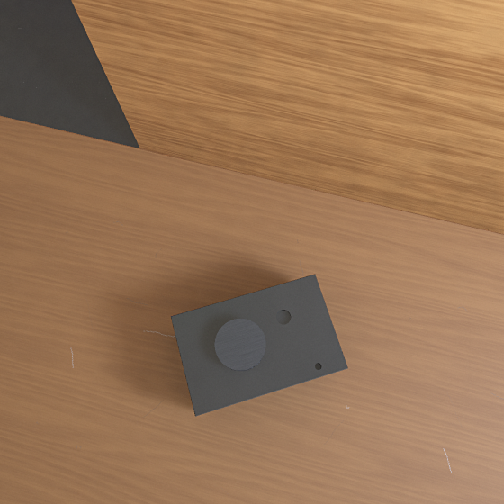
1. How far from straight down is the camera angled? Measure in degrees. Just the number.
17
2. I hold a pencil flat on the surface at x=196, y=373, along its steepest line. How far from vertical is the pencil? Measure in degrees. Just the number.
90
